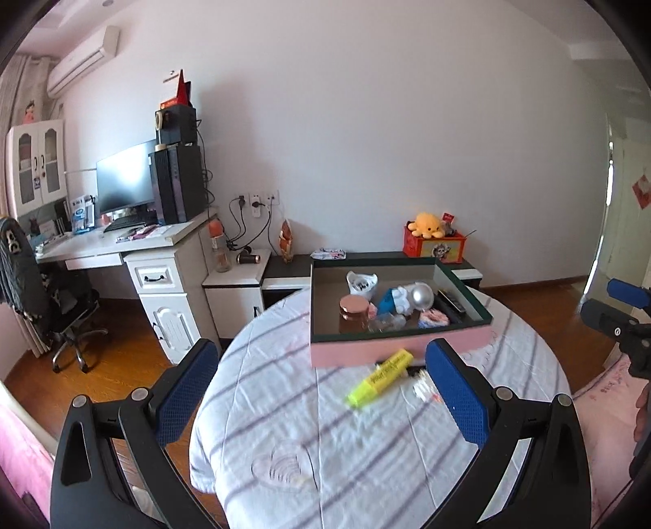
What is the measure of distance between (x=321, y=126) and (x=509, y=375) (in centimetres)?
134.4

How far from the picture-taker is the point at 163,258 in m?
0.894

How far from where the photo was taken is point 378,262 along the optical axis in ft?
1.719

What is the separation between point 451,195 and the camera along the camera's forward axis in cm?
137.4

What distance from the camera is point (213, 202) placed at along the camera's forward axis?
135.3 cm

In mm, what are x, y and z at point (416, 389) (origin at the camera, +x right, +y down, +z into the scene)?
(127, 160, 285)

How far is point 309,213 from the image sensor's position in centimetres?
140.6

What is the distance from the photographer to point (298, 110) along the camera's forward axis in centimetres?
115.9

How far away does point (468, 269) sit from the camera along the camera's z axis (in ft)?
4.108

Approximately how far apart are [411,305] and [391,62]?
1418 mm

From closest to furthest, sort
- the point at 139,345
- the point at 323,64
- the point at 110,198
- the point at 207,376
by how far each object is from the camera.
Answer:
1. the point at 207,376
2. the point at 323,64
3. the point at 110,198
4. the point at 139,345

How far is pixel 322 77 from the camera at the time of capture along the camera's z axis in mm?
1079

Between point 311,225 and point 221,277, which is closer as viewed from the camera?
point 221,277

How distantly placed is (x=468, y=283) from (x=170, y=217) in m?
1.571

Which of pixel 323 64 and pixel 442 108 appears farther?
pixel 442 108

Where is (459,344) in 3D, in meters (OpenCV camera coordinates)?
(0.212, 0.116, 0.326)

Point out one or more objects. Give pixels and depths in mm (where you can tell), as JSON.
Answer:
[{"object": "monitor", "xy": [126, 191], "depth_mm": 1121}, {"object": "copper-lidded jar", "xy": [353, 312], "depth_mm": 360}, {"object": "office chair", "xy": [49, 301]}, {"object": "yellow highlighter", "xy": [380, 378], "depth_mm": 288}]

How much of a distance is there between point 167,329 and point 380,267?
1.094 m
